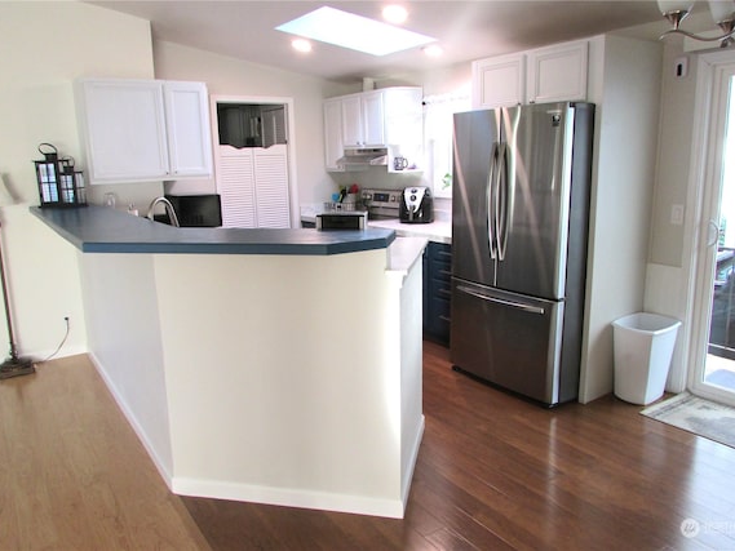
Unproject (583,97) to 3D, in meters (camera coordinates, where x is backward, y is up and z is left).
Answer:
(-3.18, 1.01, -1.22)

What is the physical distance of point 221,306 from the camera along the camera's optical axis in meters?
2.33

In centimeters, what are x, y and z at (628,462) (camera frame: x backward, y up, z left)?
(-277, -92, -129)

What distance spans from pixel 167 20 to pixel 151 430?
120 inches

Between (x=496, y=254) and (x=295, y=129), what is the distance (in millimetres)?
2894

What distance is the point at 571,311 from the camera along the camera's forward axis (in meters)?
3.33

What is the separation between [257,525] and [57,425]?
165cm

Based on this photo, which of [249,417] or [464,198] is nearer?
[249,417]

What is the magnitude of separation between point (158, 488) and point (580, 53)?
315 cm

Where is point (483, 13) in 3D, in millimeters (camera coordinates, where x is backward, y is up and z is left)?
(-3361, 1572, -697)

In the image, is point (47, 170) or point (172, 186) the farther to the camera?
point (172, 186)

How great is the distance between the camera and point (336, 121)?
217 inches

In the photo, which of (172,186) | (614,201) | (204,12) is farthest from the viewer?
(172,186)

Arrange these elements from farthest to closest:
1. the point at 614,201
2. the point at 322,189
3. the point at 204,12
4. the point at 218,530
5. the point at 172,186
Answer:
1. the point at 322,189
2. the point at 172,186
3. the point at 204,12
4. the point at 614,201
5. the point at 218,530

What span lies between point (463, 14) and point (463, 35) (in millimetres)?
422

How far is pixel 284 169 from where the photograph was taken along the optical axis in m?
5.61

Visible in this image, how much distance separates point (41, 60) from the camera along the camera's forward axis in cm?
397

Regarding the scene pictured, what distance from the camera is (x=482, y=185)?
11.5 ft

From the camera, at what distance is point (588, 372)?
135 inches

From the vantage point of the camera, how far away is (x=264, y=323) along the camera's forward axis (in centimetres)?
232

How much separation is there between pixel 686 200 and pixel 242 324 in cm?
275

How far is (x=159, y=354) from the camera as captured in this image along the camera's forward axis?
244 centimetres

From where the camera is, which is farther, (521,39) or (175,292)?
(521,39)
